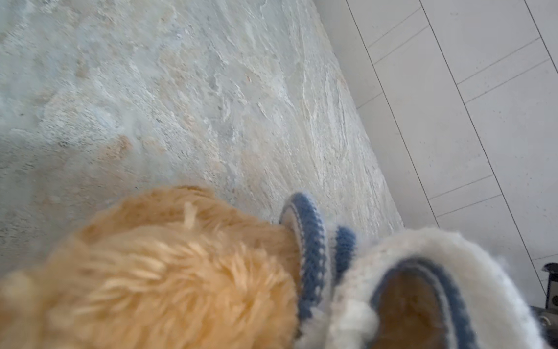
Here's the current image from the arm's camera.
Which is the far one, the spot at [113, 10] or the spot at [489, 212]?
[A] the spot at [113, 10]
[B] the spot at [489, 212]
[B] the spot at [489, 212]
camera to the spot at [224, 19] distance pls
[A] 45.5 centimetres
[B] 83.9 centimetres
[A] 45.5 centimetres
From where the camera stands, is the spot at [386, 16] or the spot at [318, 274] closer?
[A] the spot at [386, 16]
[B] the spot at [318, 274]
[B] the spot at [318, 274]
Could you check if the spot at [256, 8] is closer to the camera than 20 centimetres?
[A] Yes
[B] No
[B] No
